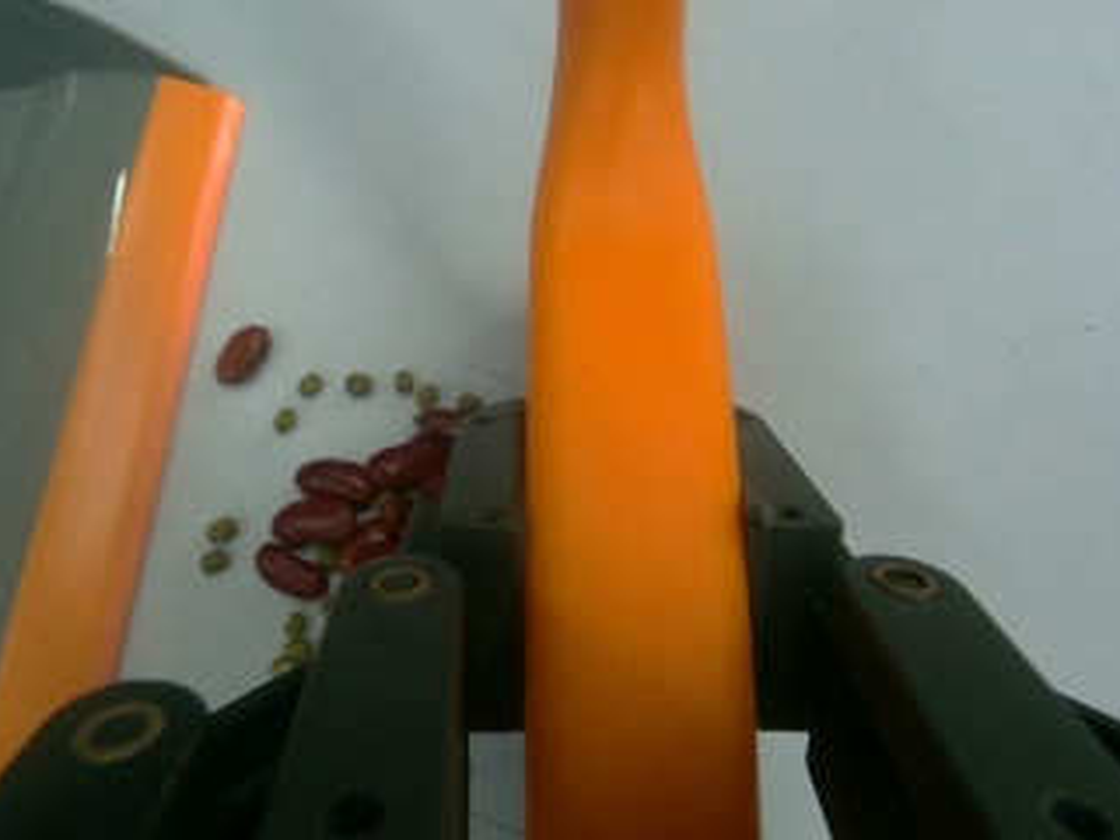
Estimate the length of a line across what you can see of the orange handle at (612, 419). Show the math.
True size ≈ 2.2 cm
Opposite edges: (530, 422), (729, 415)
Size in pixels = √((729 - 530)² + (422 - 415)²) = 199 px
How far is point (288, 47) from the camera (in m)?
0.169
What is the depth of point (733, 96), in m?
0.173
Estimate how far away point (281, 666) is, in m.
0.134
